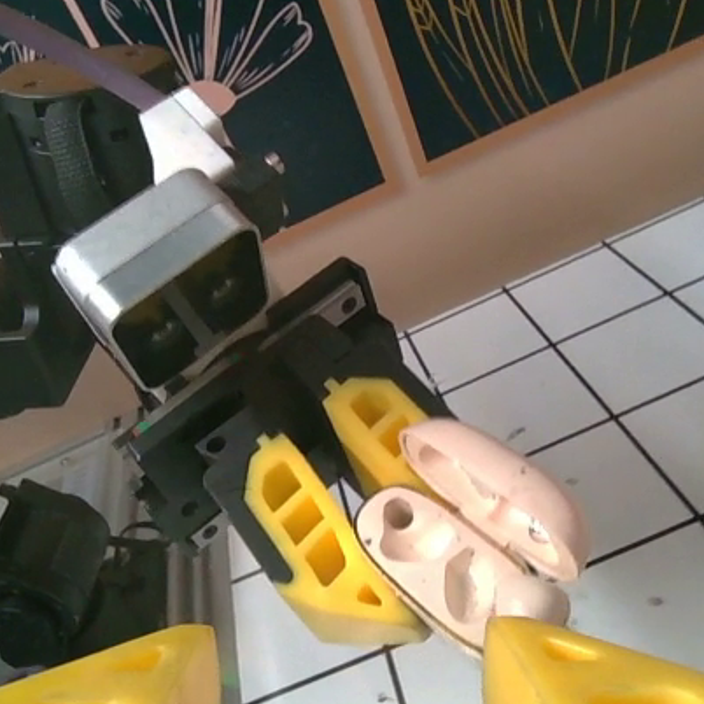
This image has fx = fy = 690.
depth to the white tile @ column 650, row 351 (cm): 51.4
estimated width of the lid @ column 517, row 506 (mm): 19
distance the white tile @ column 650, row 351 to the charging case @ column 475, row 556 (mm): 417
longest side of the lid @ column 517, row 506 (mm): 51
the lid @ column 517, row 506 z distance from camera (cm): 15.4
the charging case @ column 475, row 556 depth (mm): 158
